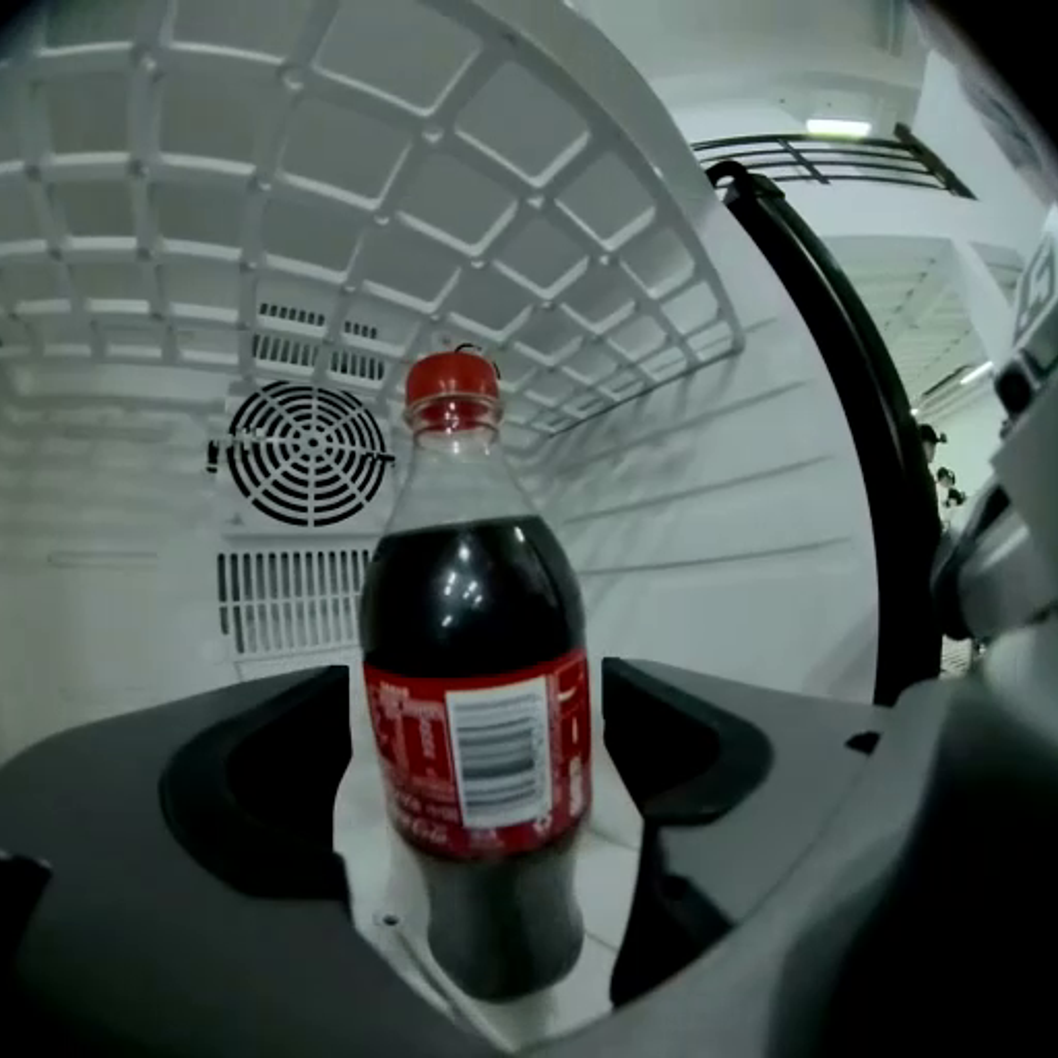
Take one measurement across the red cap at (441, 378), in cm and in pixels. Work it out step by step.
Actual size ≈ 2.5 cm
Endpoints: (405, 382), (494, 373)
Apparent size = √((494 - 405)² + (382 - 373)²) = 89 px
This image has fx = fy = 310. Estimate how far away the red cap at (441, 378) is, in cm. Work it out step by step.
Distance from the camera = focal length · actual size / apparent size = 310 · 2.5 / 89 = 8.7 cm
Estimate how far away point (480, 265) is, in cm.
8.9
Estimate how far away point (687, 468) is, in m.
0.163
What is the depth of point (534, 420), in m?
0.213
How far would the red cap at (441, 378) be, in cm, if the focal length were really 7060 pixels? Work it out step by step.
Distance from the camera = focal length · actual size / apparent size = 7060 · 2.5 / 89 = 198.3 cm
